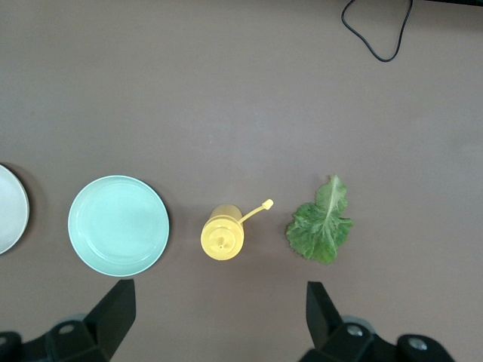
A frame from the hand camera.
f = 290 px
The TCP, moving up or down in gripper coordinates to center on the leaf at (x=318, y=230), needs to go 7.9 cm down.
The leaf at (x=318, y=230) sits 43.0 cm from the gripper's fingertips.
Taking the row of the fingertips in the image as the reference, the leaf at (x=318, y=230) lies above it.
